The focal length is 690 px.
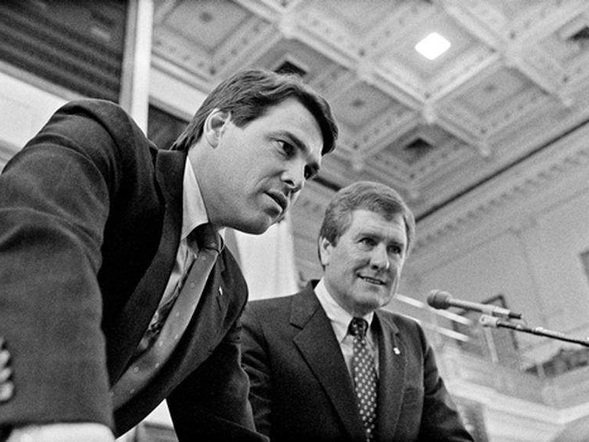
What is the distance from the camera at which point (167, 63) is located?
8.38 metres

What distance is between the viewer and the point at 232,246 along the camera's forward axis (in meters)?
4.72

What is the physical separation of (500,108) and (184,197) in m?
9.25

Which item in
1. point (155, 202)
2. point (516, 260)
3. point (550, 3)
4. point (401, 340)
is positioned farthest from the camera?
point (516, 260)

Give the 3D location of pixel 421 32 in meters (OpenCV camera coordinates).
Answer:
(1.55, -2.31, 8.39)

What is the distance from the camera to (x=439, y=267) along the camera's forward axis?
452 inches

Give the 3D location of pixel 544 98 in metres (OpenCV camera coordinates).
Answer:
(3.45, -1.69, 9.47)

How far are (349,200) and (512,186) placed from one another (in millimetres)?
8978

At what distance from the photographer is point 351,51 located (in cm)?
837

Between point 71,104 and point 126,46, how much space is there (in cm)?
297

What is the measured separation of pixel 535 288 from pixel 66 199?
1016cm

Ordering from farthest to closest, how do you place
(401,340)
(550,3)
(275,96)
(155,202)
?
(550,3)
(401,340)
(275,96)
(155,202)

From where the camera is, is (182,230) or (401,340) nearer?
(182,230)

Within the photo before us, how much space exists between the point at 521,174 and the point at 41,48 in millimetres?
8311

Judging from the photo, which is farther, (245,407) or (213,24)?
(213,24)

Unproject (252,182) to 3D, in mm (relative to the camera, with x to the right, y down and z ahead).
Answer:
(-69, -62, 1118)

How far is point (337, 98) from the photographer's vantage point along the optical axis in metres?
9.12

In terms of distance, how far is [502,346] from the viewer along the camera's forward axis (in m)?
9.68

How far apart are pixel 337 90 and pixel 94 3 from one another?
216 inches

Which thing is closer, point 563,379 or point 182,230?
point 182,230

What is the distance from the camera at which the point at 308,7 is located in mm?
7941

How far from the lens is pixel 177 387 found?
1.28 meters

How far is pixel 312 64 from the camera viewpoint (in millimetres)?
8726
